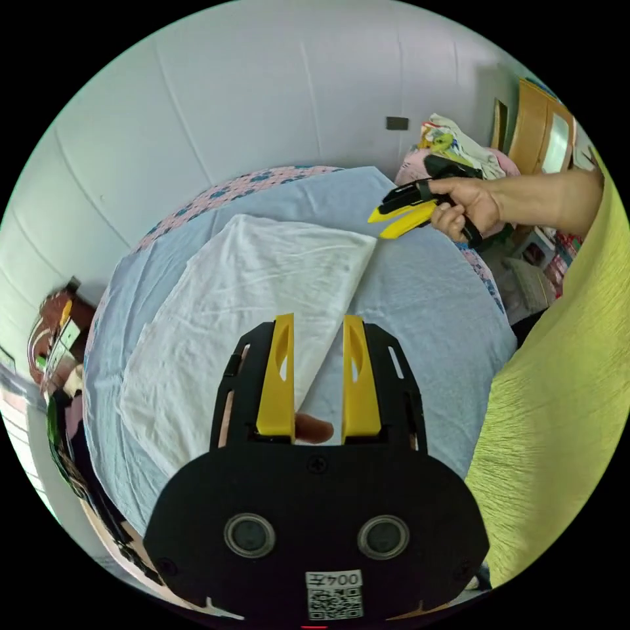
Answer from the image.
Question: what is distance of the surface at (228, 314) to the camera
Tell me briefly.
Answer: In camera coordinates, the surface at (228, 314) has a depth of 41.6 cm.

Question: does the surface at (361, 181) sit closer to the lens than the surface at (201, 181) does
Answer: yes

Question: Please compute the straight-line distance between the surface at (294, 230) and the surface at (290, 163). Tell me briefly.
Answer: The distance separating the surface at (294, 230) and the surface at (290, 163) is roughly 88.2 cm.

